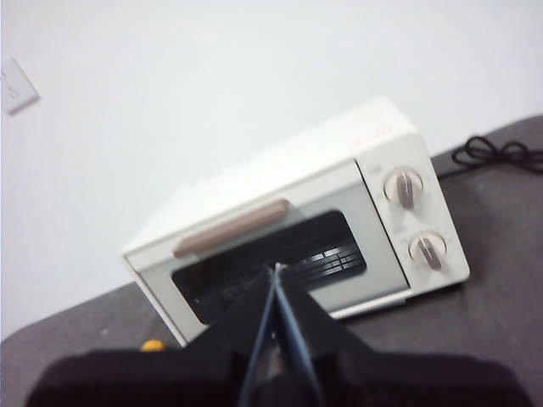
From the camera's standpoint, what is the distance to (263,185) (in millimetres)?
428

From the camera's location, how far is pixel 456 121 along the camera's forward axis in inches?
30.64

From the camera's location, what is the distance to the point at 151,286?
18.31 inches

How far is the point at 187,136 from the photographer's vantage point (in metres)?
0.810

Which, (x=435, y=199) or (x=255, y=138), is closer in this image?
(x=435, y=199)

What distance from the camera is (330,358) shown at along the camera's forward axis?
6.4 centimetres

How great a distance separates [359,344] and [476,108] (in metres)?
0.811

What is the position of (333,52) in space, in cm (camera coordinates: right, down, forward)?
(10.6, -28.8, 73.5)

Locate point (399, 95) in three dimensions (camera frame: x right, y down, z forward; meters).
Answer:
(0.240, -0.212, 0.762)

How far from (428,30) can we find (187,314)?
0.648 metres

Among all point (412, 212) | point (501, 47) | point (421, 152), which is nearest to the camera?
point (421, 152)

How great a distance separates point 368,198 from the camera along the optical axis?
1.280ft

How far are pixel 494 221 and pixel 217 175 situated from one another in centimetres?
39.4

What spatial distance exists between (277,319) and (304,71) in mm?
704

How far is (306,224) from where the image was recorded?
413mm

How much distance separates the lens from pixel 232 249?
43.3cm

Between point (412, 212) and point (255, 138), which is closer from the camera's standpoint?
point (412, 212)

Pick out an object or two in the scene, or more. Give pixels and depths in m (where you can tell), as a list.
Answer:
- oven (297, 228): 0.416 m
- black cable (497, 154)
